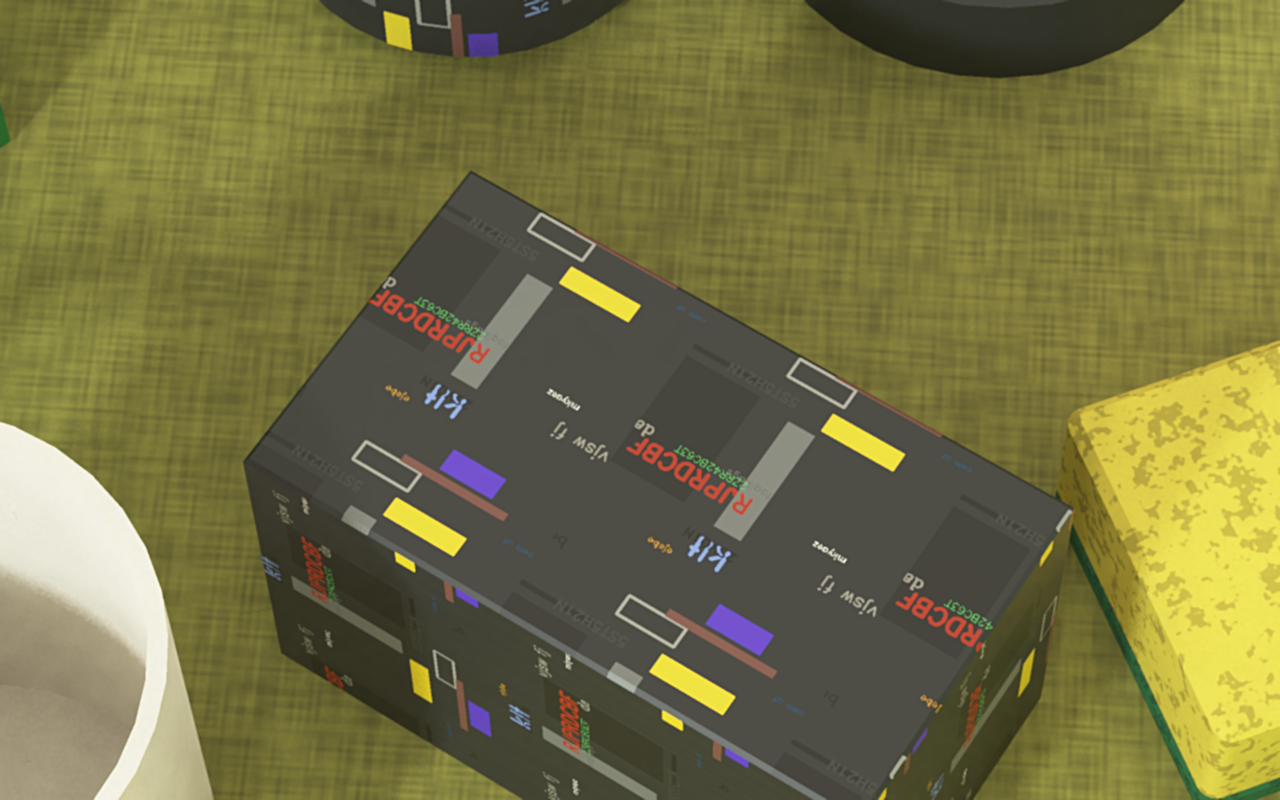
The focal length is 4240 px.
Query: Tell me if the spot at pixel (150, 107) is farther away than the box at (642, 539). Write 1 for yes and 0 for no.
Result: 1
Query: From where this photo was taken, how far away is the spot at pixel (565, 181)? Reply in plain English.
Result: From the viewpoint of this photo, the spot at pixel (565, 181) is 31.1 inches away.
Query: Please verify whether the lens is less than 10 inches from the spot at pixel (49, 589). Write 1 for yes and 0 for no.
Result: 0
Query: Measure the straight-line distance from the box at (642, 539) to the spot at pixel (85, 719). Reply in plain English.
Result: A string stretched from the box at (642, 539) to the spot at pixel (85, 719) would measure 4.7 inches.
Query: What is the direct line distance between the spot at pixel (49, 589) and the spot at pixel (565, 181)? Reply in plain English.
Result: As the crow flies, the spot at pixel (49, 589) to the spot at pixel (565, 181) is 5.7 inches.
Query: Compute the norm of the vector from the spot at pixel (707, 284) to the spot at pixel (150, 107). Reply in plain English.
Result: Between the spot at pixel (707, 284) and the spot at pixel (150, 107), the distance is 4.4 inches.
Query: please estimate depth for the spot at pixel (85, 719)
Reply in plain English.
Result: The spot at pixel (85, 719) appears at a camera distance of 28.9 inches.
